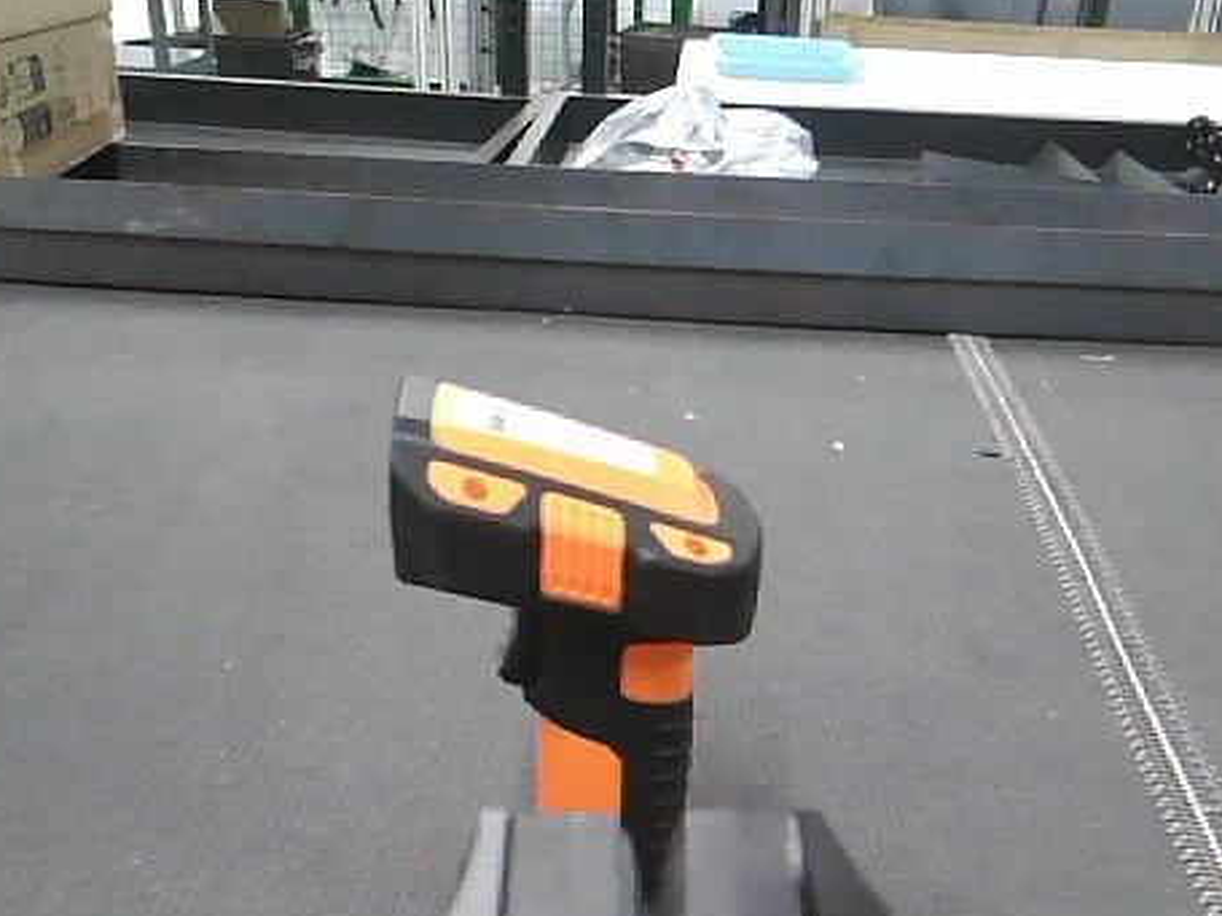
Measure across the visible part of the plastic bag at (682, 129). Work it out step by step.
Real size ≈ 26.9 cm
Edges: (596, 126), (808, 135)
Size in pixels = √((808 − 596)² + (135 − 126)²) = 212 px
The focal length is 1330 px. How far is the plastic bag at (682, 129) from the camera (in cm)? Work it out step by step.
Distance = focal length × real size ÷ size in pixels = 1330 × 26.9 ÷ 212 = 168.8 cm
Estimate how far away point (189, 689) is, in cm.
54.5
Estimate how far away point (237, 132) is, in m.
1.803
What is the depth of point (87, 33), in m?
1.140
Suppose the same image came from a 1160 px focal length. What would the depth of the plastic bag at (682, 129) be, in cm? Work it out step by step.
Distance = focal length × real size ÷ size in pixels = 1160 × 26.9 ÷ 212 = 147.2 cm
